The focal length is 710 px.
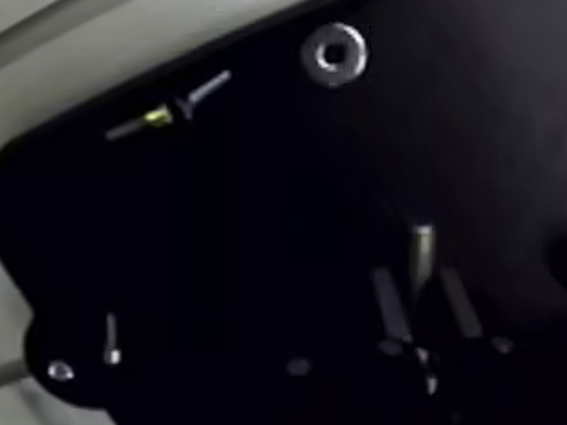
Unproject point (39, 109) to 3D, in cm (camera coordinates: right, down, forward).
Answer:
(-7.2, -3.1, 20.1)

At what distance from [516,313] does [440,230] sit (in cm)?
4.2

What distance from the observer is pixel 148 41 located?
0.19 meters

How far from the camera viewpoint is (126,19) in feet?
0.62

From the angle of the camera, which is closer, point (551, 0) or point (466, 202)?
point (551, 0)

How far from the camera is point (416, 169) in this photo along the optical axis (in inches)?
8.07

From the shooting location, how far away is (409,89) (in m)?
0.20

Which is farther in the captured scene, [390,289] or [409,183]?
[409,183]

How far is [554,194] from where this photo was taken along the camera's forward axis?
209mm

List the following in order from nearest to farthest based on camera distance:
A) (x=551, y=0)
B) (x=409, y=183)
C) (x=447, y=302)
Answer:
(x=447, y=302)
(x=551, y=0)
(x=409, y=183)

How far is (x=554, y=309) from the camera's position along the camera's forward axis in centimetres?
22.5

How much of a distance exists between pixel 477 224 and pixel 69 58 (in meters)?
0.13

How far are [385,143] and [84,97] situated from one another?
8.8cm

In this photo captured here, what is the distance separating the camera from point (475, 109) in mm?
198

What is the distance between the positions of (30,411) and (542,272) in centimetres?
19.1

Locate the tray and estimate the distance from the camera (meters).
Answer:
(246,228), 0.210 meters

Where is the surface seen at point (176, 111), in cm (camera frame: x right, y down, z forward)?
(-2.9, -2.7, 18.9)

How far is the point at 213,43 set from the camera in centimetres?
19.0
